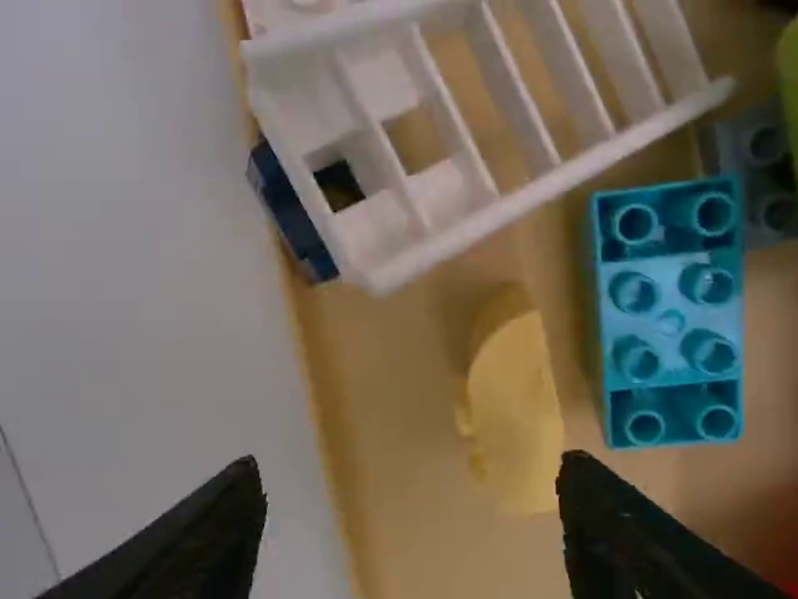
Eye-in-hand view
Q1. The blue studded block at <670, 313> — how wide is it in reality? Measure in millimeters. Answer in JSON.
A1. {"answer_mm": 34}

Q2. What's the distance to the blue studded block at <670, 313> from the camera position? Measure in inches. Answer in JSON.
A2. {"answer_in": 4.7}

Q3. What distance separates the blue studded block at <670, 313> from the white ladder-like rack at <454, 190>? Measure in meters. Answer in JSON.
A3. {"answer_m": 0.066}

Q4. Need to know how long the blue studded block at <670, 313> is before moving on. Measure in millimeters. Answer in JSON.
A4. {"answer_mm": 65}

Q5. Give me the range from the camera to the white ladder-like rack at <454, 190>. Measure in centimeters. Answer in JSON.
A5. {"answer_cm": 9.3}

